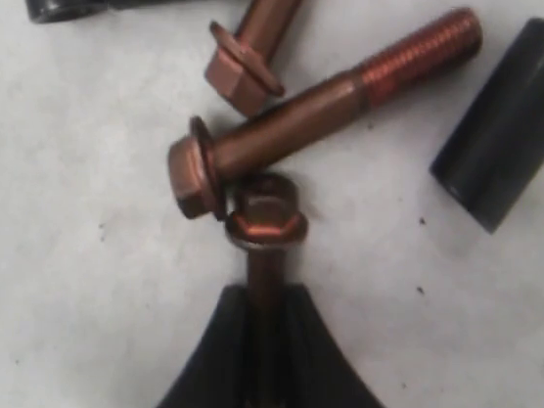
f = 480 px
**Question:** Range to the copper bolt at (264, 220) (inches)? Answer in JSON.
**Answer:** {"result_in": 4.0}

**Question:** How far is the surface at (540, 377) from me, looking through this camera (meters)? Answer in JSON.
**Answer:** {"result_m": 0.121}

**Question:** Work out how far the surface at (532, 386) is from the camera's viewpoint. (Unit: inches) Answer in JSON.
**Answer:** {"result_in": 4.8}

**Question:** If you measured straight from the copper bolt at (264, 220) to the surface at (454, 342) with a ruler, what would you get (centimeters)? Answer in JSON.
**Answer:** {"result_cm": 5.6}

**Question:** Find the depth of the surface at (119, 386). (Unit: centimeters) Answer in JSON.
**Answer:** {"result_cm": 12.2}

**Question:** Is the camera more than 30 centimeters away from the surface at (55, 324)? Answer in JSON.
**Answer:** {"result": false}

